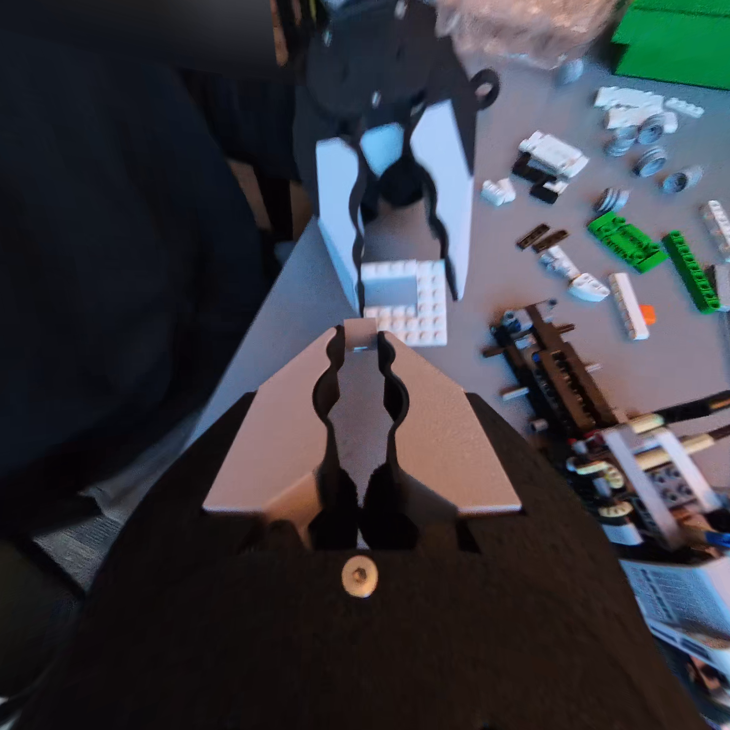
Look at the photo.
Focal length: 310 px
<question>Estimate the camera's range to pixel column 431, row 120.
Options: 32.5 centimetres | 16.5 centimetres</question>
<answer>16.5 centimetres</answer>
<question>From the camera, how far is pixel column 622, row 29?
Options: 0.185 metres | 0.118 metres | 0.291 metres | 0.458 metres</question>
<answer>0.291 metres</answer>
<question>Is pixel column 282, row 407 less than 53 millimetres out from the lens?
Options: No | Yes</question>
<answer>No</answer>
